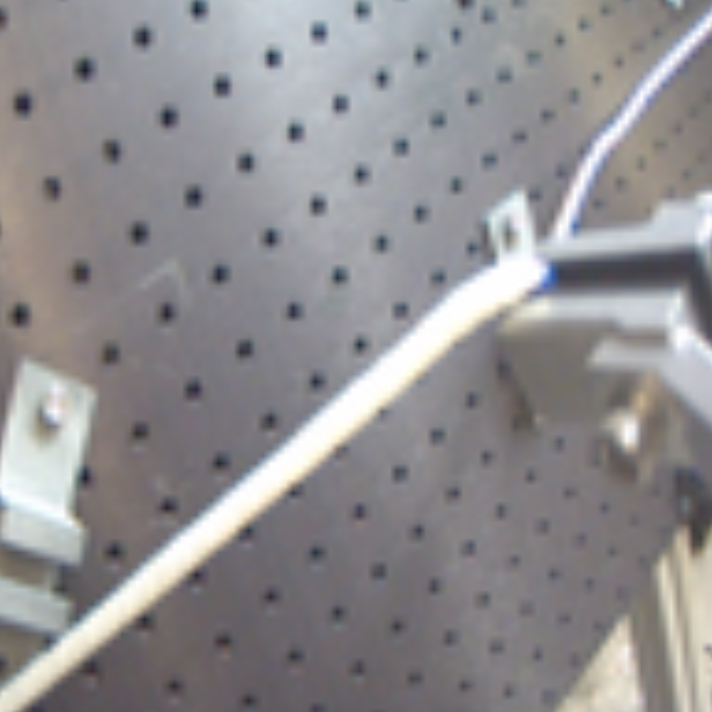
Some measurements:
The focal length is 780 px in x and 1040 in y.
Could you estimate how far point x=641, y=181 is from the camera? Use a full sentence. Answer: From where the picture was taken, point x=641, y=181 is about 17.7 in away.
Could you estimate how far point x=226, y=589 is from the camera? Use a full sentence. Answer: From where the picture was taken, point x=226, y=589 is about 11.8 in away.
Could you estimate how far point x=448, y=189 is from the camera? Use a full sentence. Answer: From where the picture was taken, point x=448, y=189 is about 14.1 in away.
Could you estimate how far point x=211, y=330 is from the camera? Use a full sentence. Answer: From where the picture was taken, point x=211, y=330 is about 11.5 in away.
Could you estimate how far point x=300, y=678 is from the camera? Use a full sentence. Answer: From where the picture was taken, point x=300, y=678 is about 12.7 in away.
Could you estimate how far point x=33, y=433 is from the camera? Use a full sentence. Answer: From where the picture was taken, point x=33, y=433 is about 9.9 in away.
